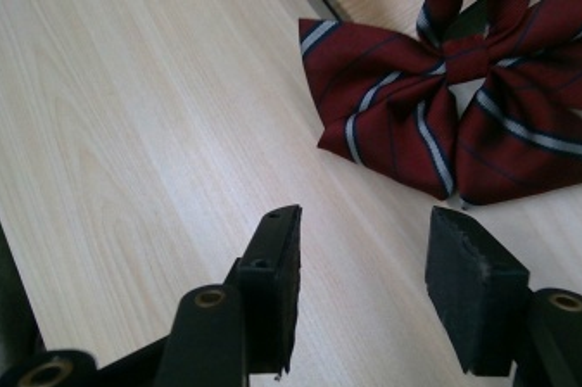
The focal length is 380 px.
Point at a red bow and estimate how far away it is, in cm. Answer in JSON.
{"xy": [558, 52], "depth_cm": 14.0}
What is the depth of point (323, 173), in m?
0.189
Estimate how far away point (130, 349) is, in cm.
19.9
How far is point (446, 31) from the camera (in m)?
0.151
